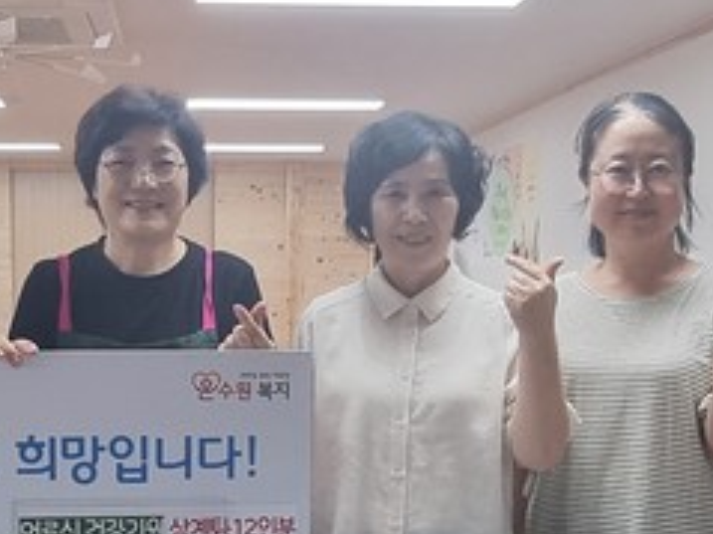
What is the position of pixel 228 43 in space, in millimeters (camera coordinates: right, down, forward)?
(-628, -1060, 4955)

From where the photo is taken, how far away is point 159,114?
177 cm

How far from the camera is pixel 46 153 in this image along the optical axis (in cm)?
991

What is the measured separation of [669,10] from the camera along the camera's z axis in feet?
15.2

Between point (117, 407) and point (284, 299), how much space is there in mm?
9504

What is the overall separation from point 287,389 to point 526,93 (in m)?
5.58

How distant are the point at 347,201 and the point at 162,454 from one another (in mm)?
607

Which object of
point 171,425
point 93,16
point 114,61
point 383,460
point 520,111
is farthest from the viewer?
point 520,111

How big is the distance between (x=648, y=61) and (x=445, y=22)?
4.58ft

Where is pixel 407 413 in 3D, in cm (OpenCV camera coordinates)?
(8, 23, 162)

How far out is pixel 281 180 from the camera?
1076cm

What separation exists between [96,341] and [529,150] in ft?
19.7

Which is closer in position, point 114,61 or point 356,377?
point 356,377

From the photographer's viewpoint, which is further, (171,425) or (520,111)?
(520,111)

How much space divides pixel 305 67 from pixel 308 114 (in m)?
1.78

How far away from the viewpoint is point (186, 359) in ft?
4.54

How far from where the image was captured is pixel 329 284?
35.7 ft

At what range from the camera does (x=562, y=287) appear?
1809 millimetres

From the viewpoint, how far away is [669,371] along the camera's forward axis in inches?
66.2

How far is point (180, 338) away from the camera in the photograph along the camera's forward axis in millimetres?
1753

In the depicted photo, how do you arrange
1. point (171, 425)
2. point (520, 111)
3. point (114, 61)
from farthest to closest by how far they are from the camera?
point (520, 111) > point (114, 61) > point (171, 425)

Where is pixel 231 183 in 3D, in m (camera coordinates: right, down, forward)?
(-1.33, -0.86, 10.66)

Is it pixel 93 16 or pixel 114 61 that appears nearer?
pixel 93 16
